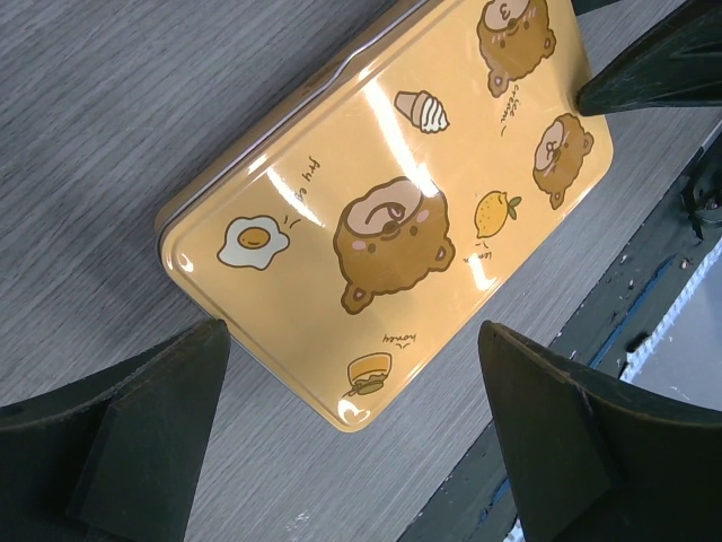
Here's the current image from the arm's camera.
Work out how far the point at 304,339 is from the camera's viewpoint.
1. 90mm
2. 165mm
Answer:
2.
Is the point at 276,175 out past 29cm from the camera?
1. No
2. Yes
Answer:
1.
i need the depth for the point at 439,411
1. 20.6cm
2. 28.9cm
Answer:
2.
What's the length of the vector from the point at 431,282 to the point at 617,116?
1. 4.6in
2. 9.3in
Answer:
2.
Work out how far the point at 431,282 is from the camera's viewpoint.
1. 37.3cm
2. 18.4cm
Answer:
2.
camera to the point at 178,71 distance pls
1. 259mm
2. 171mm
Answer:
2.
